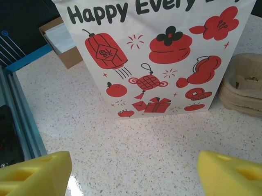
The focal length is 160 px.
distance left right from fingers to the trays seen at (241,86)? No need to be exact. Reply in plain English.
21 centimetres right.
Give me the depth of the trays seen at (241,86). No need to be exact. Reply in plain English.
31 centimetres.
